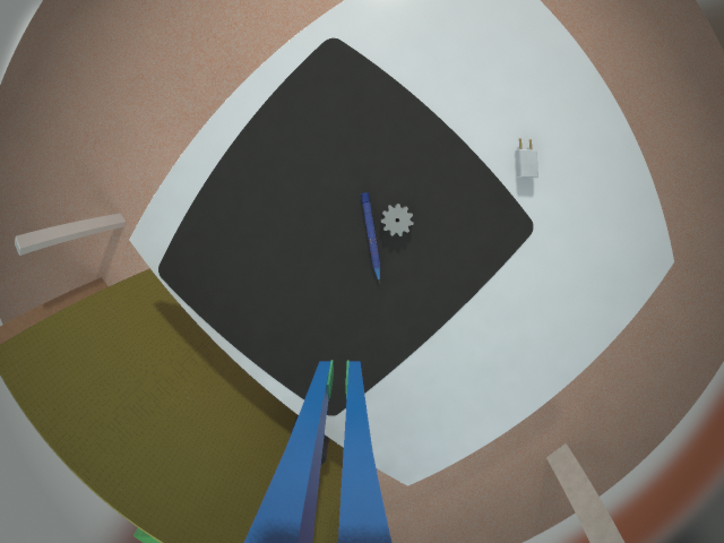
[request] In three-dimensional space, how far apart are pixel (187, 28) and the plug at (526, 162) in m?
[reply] 1.613
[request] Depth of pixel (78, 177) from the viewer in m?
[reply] 1.048
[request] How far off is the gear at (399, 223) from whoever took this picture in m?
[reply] 0.382
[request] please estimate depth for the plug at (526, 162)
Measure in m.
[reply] 0.348
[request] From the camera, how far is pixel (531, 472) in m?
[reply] 1.564
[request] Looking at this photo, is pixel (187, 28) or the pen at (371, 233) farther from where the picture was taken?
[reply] pixel (187, 28)
